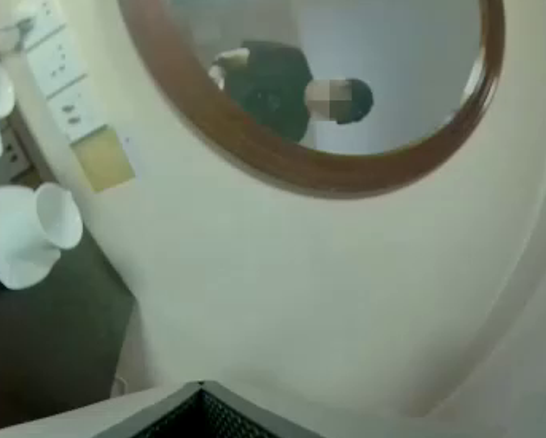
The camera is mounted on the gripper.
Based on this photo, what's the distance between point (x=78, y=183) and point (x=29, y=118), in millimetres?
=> 161 millimetres
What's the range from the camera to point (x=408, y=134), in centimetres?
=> 49.4 centimetres
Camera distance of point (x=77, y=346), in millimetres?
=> 267 millimetres
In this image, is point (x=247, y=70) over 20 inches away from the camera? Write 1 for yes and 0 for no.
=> 0
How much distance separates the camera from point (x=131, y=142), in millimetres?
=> 373 millimetres
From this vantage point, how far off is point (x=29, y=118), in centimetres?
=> 28.5 centimetres
